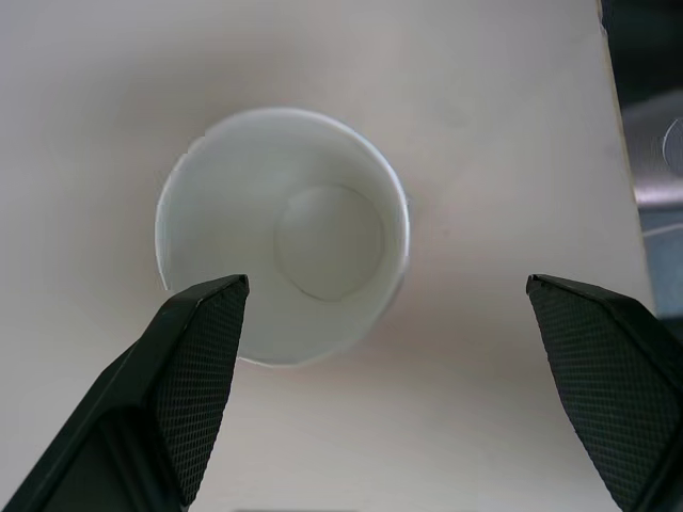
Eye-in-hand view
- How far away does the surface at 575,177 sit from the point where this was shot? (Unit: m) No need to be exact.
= 0.19
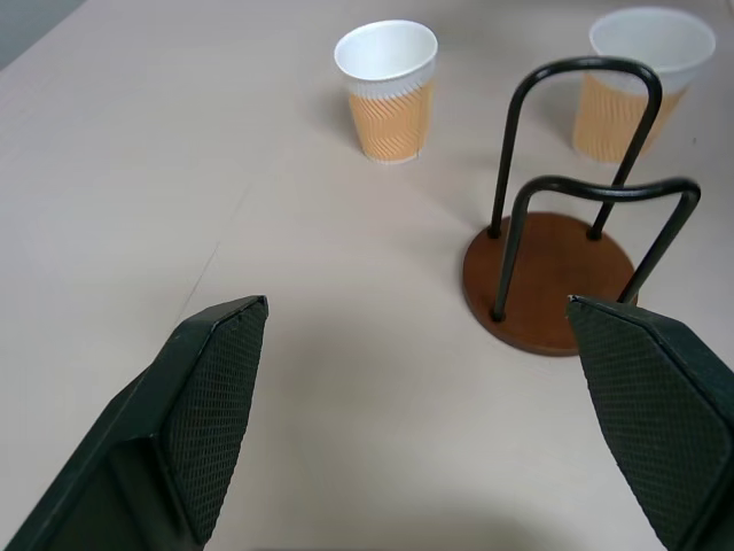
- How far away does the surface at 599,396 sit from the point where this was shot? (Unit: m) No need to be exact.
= 0.09
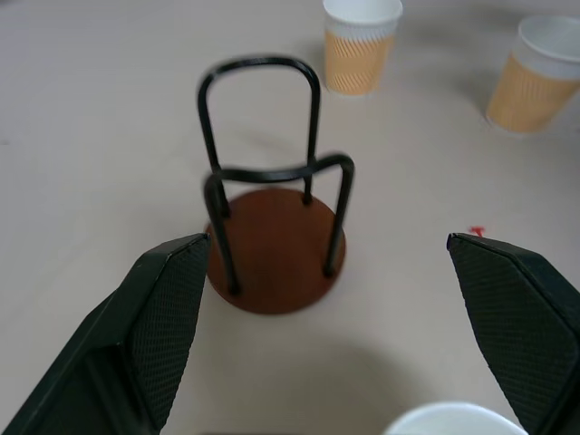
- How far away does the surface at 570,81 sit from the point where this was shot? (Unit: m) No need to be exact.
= 0.28
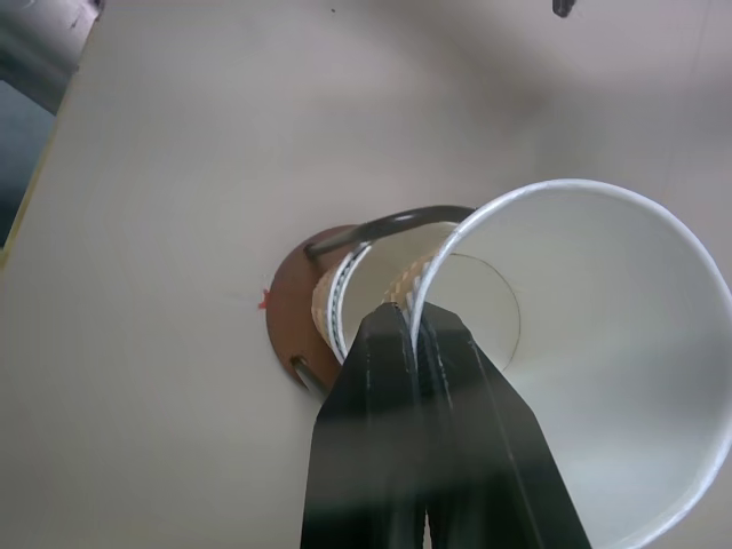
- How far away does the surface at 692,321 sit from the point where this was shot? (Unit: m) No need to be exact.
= 0.08
